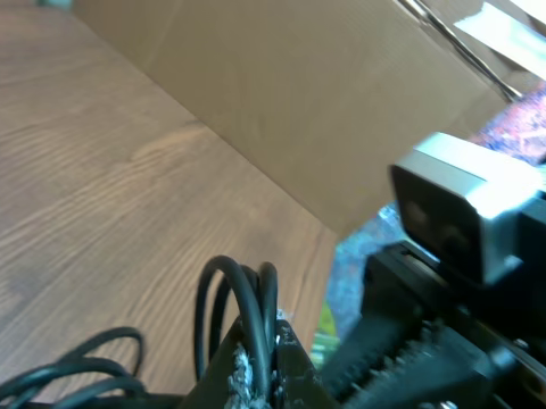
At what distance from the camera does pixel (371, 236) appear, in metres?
About 0.860 m from the camera.
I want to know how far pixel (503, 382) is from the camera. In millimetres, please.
Around 137 mm.
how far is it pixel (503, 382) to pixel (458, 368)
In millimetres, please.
About 28 mm apart.
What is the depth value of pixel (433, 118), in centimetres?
69.5 cm, roughly.
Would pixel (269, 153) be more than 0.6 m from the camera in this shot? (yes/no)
yes
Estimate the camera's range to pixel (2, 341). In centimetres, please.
It's roughly 35.1 cm from the lens.
